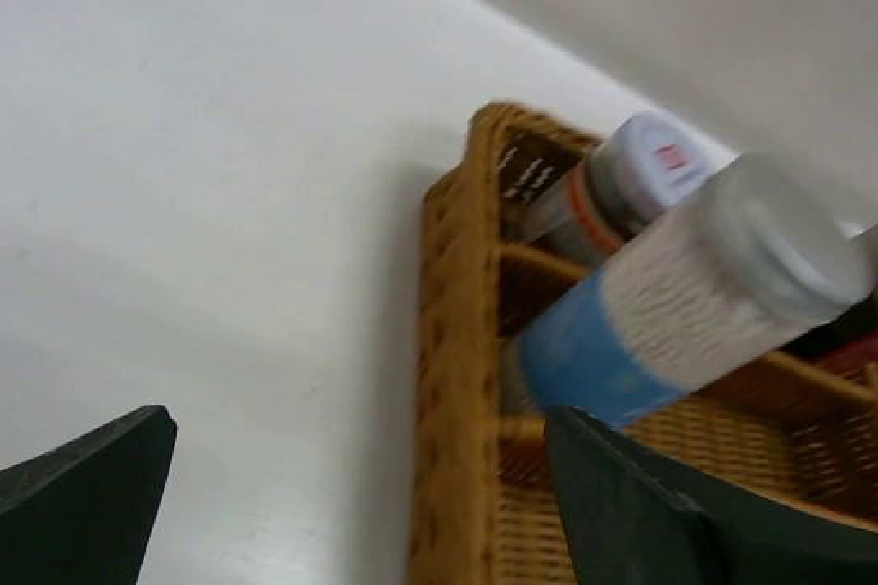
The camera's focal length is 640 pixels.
In this picture, the white-lidded jar at [746, 266] is left of the gripper or right? Tell me briefly.
For the white-lidded jar at [746, 266], it's right.
Along the approach direction, how far is the white-lidded jar at [746, 266] past the fingertips? Tell me briefly.
Around 5.5 centimetres forward.
